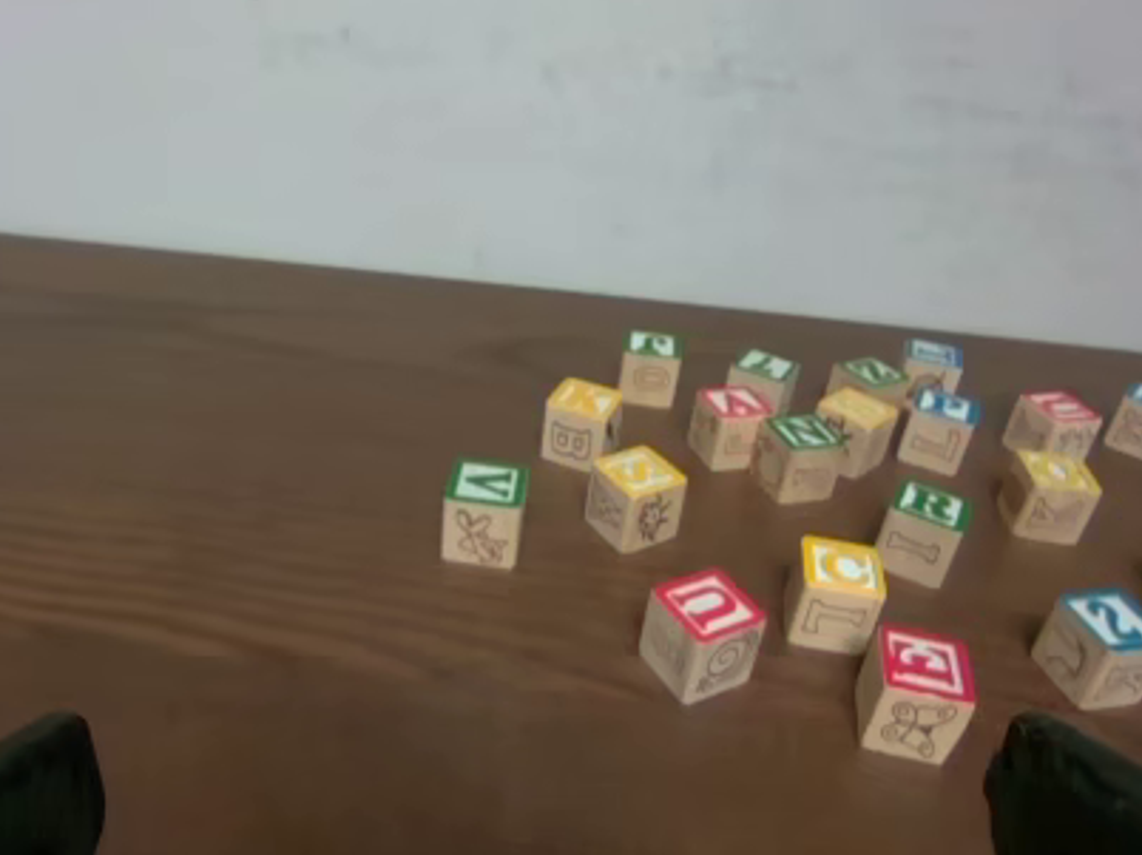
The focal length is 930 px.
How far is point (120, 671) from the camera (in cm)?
30.7
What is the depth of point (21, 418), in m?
0.43
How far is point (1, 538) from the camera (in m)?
0.36
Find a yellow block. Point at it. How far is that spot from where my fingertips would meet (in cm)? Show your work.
Where the fingertips would meet: at (529, 769), depth ≈ 9.5 cm
Yellow block: at (845, 566), depth ≈ 34.1 cm
Forward = object depth - fingertip depth = 34.1 - 9.5 = 24.6 cm
Right of the fingertips ≈ 11.4 cm
Down from the fingertips ≈ 1.2 cm
Distance = √(forward² + right² + down²) = √(24.6² + 11.4² + 1.2²) = 27.1 cm
